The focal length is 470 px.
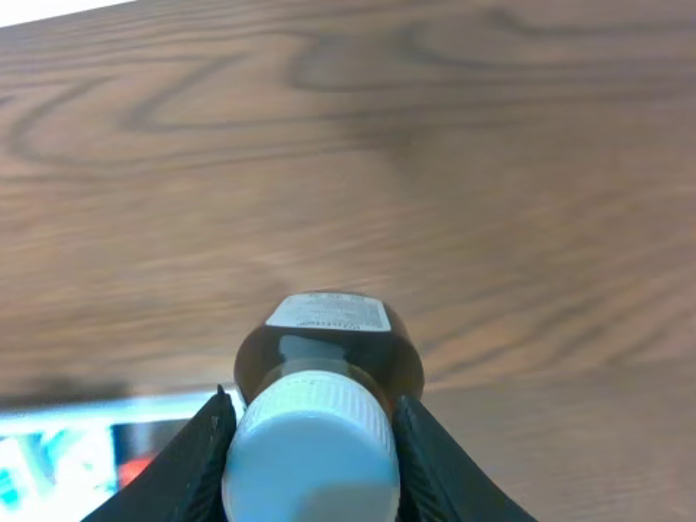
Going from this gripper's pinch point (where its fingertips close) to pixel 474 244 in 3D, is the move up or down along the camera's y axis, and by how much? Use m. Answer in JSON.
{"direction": "up", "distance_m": 0.047}

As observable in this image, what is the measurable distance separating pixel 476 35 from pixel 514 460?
32.7 cm

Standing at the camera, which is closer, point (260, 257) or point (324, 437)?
point (324, 437)

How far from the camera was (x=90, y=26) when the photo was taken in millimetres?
383

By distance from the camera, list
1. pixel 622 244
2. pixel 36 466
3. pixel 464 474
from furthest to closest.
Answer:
pixel 622 244 > pixel 36 466 > pixel 464 474

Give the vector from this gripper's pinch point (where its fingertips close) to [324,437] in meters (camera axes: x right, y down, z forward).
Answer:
(0.003, -0.006, -0.019)

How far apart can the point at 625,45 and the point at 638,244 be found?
0.510 ft

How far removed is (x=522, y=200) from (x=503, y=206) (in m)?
0.015

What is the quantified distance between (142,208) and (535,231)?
30.9cm

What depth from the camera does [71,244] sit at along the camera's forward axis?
0.369 metres

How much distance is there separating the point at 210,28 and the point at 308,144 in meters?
0.130

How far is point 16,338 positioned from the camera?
0.363 metres

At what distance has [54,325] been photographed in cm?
36.4

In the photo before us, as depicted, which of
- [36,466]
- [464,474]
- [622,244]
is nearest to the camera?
[464,474]

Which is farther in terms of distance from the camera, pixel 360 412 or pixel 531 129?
pixel 531 129

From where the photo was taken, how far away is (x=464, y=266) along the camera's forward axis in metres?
0.365

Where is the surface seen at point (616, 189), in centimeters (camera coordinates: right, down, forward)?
(20.3, -5.4, 36.9)

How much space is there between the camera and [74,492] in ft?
1.059

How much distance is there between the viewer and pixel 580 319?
1.183 feet

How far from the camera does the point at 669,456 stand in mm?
352

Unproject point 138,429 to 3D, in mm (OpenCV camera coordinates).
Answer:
(-163, 132, 355)

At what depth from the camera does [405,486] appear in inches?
3.18

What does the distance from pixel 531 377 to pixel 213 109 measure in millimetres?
323

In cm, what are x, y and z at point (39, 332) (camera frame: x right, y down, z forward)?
(-25.0, 5.8, 36.4)

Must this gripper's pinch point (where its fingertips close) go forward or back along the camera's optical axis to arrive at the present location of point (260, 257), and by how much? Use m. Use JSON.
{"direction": "forward", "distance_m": 0.273}

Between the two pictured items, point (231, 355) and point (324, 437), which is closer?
point (324, 437)

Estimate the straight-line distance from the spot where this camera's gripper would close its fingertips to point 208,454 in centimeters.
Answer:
2.9
